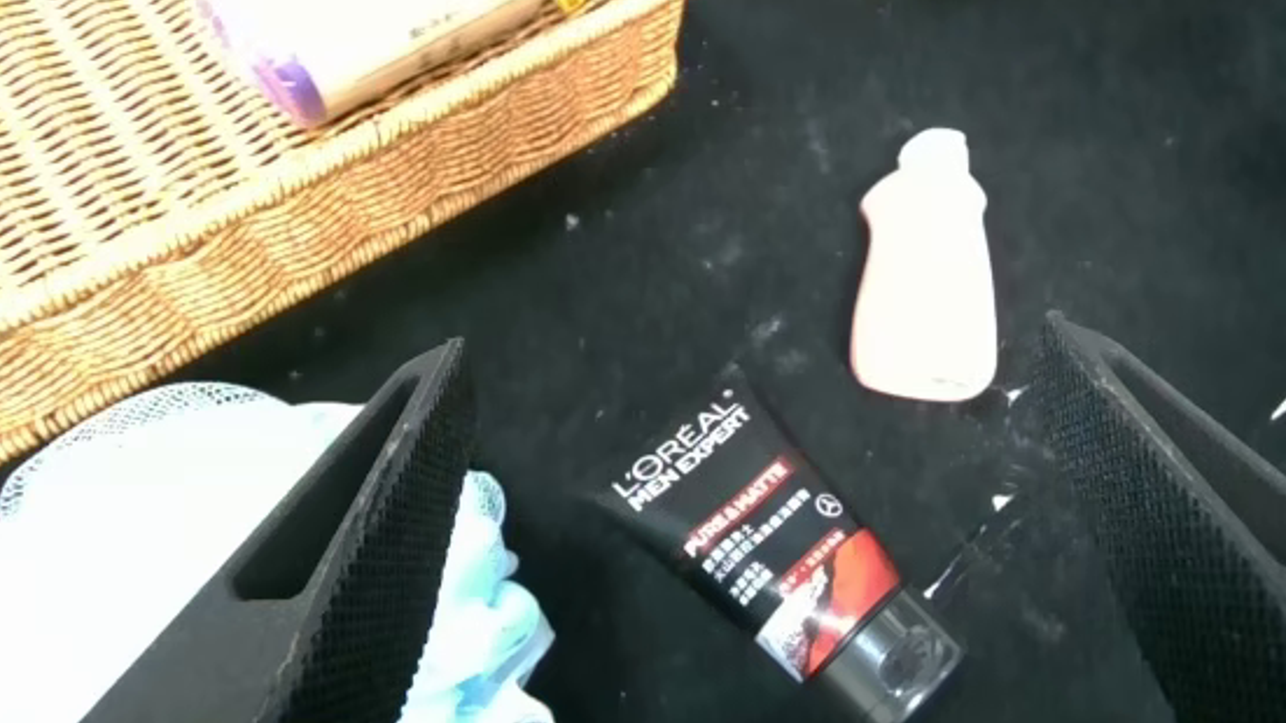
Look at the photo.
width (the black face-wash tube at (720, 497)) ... 2 inches
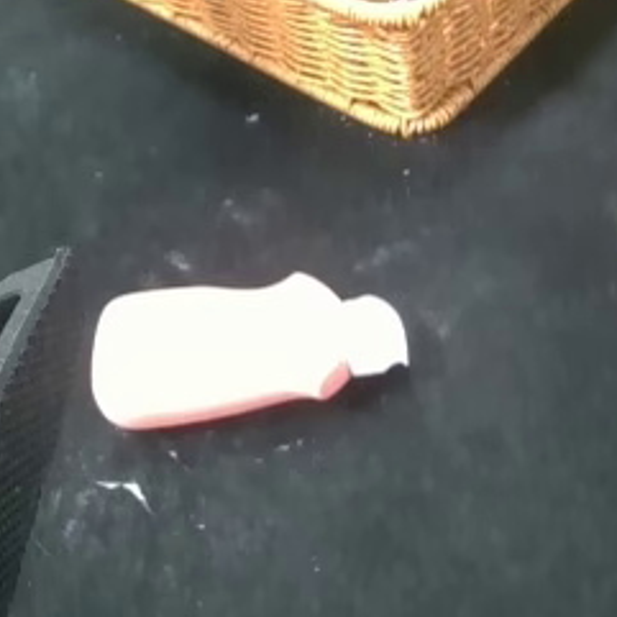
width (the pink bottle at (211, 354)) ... 2 inches
